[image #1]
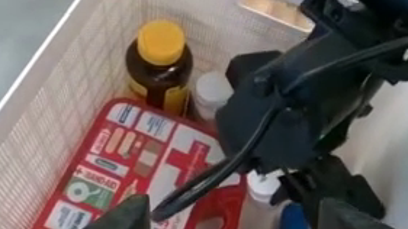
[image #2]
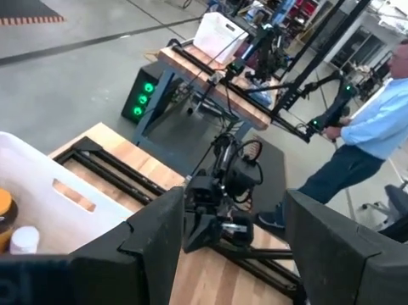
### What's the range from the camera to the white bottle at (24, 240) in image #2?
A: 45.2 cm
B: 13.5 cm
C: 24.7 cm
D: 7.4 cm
A: 45.2 cm

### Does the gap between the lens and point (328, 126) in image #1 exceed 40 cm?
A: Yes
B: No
B: No

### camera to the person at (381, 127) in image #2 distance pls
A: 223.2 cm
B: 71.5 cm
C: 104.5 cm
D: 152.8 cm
D: 152.8 cm

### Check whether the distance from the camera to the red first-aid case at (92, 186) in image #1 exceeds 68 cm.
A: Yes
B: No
B: No

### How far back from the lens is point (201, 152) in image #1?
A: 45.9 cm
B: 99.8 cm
A: 45.9 cm

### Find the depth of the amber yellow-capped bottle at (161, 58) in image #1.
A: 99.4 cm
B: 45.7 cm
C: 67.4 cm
B: 45.7 cm

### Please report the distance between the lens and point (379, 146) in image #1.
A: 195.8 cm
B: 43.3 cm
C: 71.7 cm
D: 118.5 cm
B: 43.3 cm

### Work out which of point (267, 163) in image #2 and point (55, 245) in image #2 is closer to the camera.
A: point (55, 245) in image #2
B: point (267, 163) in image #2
A: point (55, 245) in image #2

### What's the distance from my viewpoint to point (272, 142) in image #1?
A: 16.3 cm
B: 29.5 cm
B: 29.5 cm

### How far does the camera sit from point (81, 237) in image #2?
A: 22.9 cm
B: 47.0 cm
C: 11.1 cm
B: 47.0 cm

